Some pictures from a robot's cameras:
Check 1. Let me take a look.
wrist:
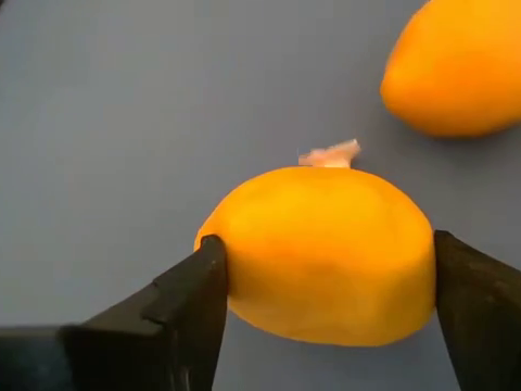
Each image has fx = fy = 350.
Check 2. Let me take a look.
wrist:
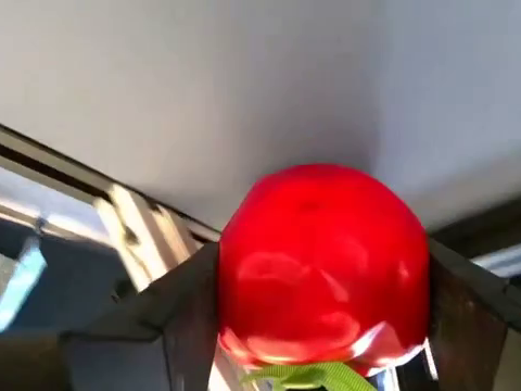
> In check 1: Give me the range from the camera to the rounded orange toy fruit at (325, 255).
93 mm
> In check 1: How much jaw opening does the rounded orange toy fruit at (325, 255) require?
63 mm
